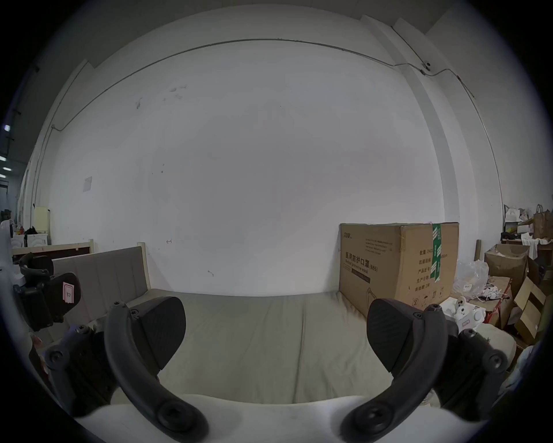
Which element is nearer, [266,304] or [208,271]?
[266,304]

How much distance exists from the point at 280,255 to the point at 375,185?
0.90m

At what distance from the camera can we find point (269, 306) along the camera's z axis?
901mm

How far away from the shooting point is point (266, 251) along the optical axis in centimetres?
107.7

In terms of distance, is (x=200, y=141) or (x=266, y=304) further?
(x=200, y=141)

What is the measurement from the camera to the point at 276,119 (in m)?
1.09

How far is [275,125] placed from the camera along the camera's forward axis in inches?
42.77

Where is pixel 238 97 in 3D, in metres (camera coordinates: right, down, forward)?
(-0.315, -1.025, 1.081)

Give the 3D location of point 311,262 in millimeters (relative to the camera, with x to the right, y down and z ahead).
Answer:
(241, 281, 1089)

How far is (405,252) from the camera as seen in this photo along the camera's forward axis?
50.4 cm

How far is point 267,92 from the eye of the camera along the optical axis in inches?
42.79

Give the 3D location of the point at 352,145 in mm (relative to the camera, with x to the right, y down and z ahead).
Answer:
(594, -595, 1100)

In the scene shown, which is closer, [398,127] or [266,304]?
[266,304]

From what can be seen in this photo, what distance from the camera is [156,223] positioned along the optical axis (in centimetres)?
104.6

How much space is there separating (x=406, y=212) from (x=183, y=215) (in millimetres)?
1787

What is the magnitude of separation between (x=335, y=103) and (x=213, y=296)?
179.1cm

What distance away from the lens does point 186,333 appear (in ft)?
1.84

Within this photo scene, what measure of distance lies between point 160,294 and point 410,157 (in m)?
2.40

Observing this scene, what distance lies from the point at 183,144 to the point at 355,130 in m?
1.39

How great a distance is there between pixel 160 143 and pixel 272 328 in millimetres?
1570

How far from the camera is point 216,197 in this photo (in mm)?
1068
